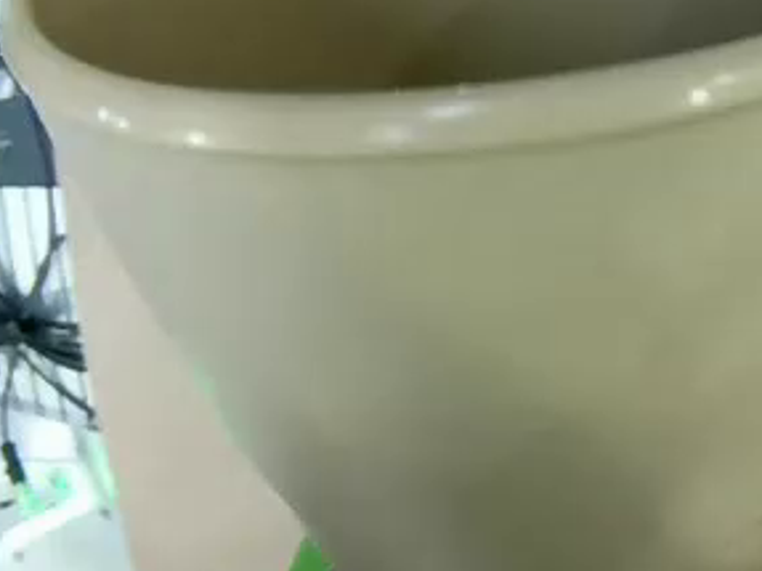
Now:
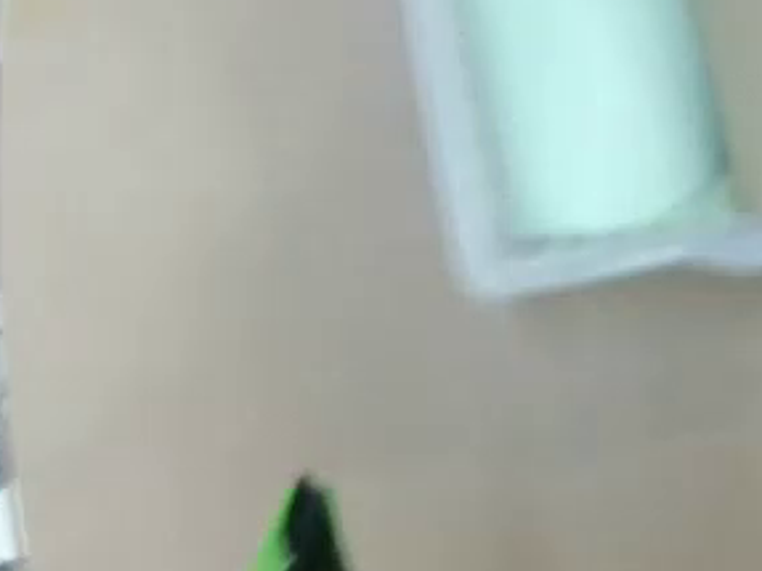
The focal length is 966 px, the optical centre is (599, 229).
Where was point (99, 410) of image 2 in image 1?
[180, 409]
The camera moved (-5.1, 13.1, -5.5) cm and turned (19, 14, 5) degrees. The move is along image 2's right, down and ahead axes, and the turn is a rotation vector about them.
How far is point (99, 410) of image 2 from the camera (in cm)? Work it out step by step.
Match in image 1: (180, 409)
Lens distortion: too large to triangulate
Depth ~ 32.3 cm
